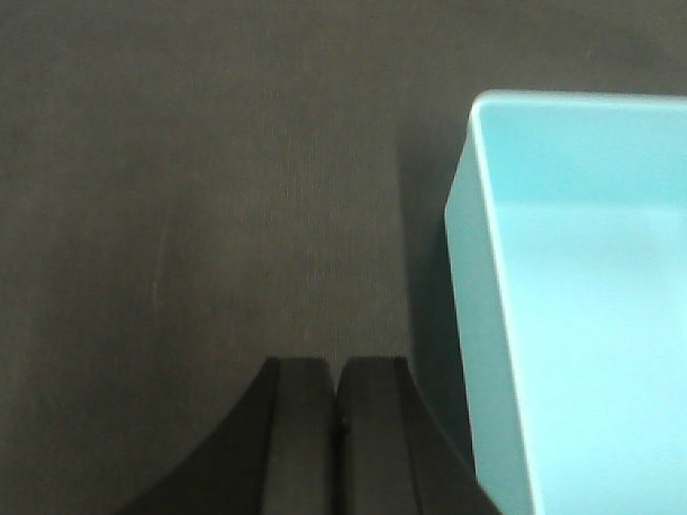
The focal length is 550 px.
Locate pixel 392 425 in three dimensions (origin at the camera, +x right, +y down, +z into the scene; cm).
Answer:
(0.8, 2.6, 8.7)

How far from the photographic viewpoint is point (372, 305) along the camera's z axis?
36.1cm

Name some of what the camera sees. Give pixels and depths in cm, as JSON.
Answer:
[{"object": "blue bin", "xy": [586, 306], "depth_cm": 37.4}]

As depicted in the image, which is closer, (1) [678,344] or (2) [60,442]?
(2) [60,442]

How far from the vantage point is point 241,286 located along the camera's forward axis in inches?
14.14

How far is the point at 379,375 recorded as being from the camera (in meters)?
0.099

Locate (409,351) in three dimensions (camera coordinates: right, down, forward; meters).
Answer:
(0.041, 0.059, 0.350)

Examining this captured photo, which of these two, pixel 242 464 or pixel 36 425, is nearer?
pixel 242 464

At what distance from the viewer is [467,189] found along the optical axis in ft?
1.069

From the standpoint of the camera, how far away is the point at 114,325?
0.339m

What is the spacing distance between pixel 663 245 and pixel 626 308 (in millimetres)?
60

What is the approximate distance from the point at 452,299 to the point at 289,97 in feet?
0.665

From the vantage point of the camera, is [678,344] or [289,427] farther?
[678,344]

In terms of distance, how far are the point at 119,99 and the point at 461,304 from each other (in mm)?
296

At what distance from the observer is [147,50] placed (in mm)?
444

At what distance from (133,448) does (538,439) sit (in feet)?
0.755

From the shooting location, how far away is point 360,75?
45.1 centimetres

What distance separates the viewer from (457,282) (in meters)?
0.360
